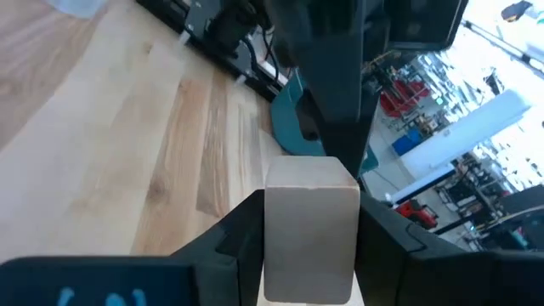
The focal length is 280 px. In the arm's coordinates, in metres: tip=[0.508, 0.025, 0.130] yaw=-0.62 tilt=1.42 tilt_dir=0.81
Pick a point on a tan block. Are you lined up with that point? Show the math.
Tan block: pixel (310, 217)
Where the gripper would land if it went straight down: (302, 199)
Offset right in the picture ≈ -0.008 m, after correcting for the viewing angle (in raw pixels, the point is right of the landing spot)
Offset up in the picture ≈ -0.020 m
Picture right, in the arm's axes = (cos(yaw), sin(yaw)) = (cos(-0.62), sin(-0.62)) = (0.814, -0.581)
Picture up, in the arm's axes = (-sin(yaw), cos(yaw)) = (0.581, 0.814)
Move = offset right × picture right + offset up × picture up = -0.008 × (0.814, -0.581) + (-0.020) × (0.581, 0.814) = (-0.018, -0.012) m
New position = tip + move = (0.508, 0.025) + (-0.018, -0.012) = (0.490, 0.013) m
Length of the move = √((-0.018)² + (-0.012)²) = 0.022 m
Lined up (within 0.02 m)? 0.022 ≥ 0.02, so no
